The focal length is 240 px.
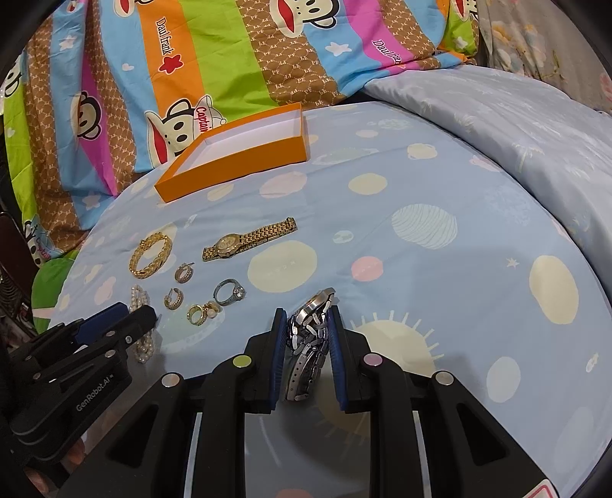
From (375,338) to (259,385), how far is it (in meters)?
0.067

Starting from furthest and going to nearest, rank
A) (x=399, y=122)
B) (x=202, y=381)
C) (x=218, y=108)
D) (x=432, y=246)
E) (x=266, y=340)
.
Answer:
(x=218, y=108) > (x=399, y=122) > (x=432, y=246) > (x=266, y=340) > (x=202, y=381)

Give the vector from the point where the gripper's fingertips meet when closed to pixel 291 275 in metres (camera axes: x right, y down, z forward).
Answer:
(-0.012, -0.025, 0.022)

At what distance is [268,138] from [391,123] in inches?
7.47

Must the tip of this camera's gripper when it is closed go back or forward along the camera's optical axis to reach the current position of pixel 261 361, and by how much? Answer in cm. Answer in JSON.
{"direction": "back", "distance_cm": 5.1}

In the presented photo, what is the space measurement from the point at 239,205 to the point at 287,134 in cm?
18.4

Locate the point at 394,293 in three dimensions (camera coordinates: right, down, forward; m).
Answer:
(0.048, 0.020, 0.125)

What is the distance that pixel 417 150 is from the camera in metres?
0.221

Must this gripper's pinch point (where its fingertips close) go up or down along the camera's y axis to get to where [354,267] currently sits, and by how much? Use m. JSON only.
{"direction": "up", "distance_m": 0.031}

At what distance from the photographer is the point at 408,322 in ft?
0.369

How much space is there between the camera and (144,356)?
130mm

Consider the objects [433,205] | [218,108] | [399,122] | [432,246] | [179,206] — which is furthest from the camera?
[218,108]

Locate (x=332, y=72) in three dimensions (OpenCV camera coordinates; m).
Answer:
(0.056, -0.421, 0.415)

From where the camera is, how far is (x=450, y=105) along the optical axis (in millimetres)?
231

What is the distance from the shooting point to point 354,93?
414 millimetres

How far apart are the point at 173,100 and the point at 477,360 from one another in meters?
0.697

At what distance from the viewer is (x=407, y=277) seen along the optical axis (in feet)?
0.425

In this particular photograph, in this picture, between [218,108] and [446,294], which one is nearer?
[446,294]

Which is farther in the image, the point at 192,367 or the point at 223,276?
the point at 223,276

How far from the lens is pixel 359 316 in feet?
0.400

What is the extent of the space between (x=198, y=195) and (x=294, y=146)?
5.11 inches

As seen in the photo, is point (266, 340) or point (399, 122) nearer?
point (266, 340)

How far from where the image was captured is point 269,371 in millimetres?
73

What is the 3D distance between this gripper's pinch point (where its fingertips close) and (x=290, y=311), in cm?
1.3

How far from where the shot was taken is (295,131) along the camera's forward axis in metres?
0.333

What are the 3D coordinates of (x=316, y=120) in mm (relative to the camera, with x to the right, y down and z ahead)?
(14, -233, 354)

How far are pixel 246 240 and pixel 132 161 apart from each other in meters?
0.569
